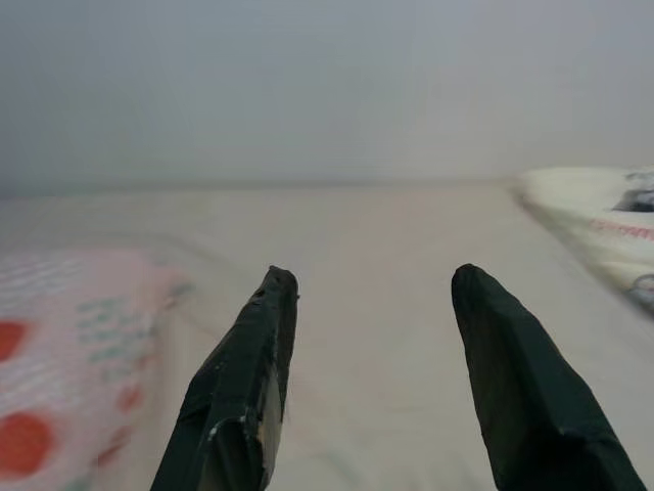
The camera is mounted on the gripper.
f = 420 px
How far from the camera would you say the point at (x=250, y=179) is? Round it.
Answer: 93 cm
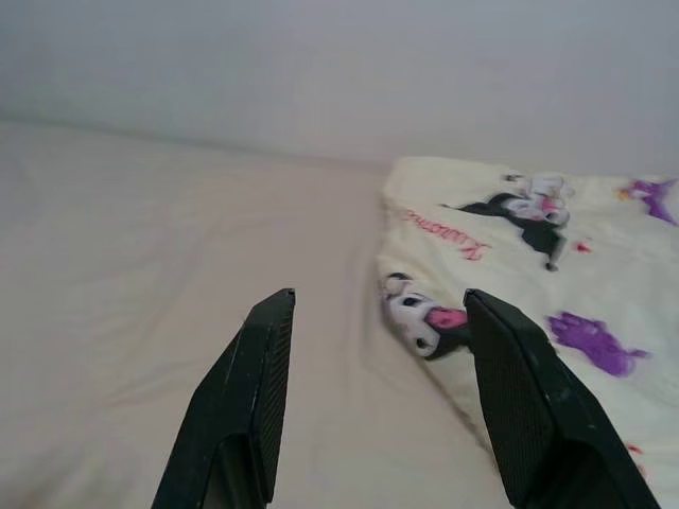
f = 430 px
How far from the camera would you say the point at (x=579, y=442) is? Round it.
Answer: 6 cm
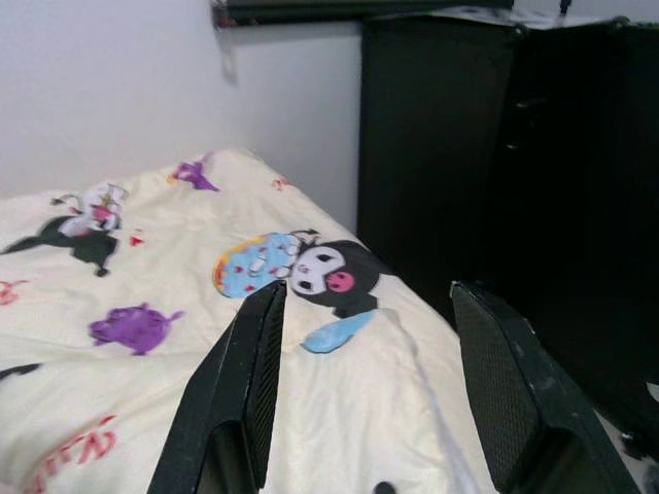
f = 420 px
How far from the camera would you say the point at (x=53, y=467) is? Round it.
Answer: 36 cm
